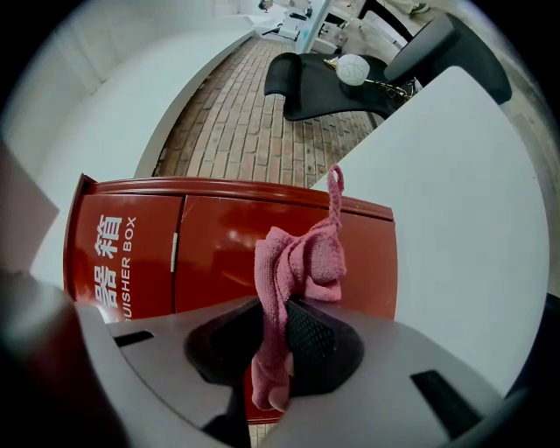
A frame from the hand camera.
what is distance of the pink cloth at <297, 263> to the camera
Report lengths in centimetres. 9.8 cm
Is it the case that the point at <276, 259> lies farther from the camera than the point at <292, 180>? No
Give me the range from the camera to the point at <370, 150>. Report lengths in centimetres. 22.9 cm
